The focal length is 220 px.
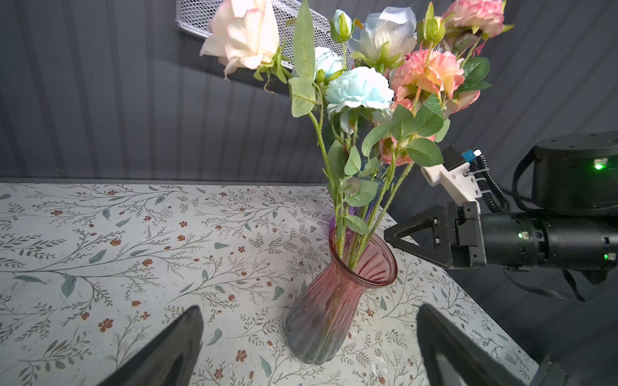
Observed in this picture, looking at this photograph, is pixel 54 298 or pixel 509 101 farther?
pixel 509 101

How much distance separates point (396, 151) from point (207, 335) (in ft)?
1.234

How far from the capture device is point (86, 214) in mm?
432

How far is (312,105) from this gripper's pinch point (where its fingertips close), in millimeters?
191

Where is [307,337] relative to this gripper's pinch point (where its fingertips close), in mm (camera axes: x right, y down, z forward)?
(-3, 154, 235)

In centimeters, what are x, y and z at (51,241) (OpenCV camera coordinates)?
(-44.3, 7.7, 37.2)

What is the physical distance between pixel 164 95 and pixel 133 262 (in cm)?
34.9

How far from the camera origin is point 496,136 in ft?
2.076

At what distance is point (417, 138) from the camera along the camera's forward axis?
8.73 inches

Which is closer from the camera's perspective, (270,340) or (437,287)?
(270,340)

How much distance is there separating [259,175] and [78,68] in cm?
46.2

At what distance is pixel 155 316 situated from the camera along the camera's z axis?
0.339 m

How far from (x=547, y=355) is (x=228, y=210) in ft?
2.944

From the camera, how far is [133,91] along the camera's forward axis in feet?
1.550

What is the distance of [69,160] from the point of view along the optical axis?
1.605 ft

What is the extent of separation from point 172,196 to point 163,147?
0.411ft

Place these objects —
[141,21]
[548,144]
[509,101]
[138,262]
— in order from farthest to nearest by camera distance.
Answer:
[509,101] → [141,21] → [138,262] → [548,144]

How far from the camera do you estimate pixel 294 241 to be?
57.0cm

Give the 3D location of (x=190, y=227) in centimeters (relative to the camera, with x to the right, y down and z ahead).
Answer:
(-27.1, 7.2, 49.1)

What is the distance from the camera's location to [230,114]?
0.590m

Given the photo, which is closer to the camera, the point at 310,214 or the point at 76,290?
the point at 76,290

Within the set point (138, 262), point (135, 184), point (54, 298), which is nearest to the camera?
point (54, 298)

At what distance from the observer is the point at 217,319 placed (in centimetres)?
36.6

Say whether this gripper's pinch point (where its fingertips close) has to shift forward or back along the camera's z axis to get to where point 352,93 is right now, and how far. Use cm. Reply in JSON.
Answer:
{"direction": "forward", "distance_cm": 11.2}

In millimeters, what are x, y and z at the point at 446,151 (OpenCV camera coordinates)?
(182, -51, 286)

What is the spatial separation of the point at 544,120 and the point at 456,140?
20.0 centimetres

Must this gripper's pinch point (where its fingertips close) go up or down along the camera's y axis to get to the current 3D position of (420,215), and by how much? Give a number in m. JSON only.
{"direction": "up", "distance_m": 0.025}
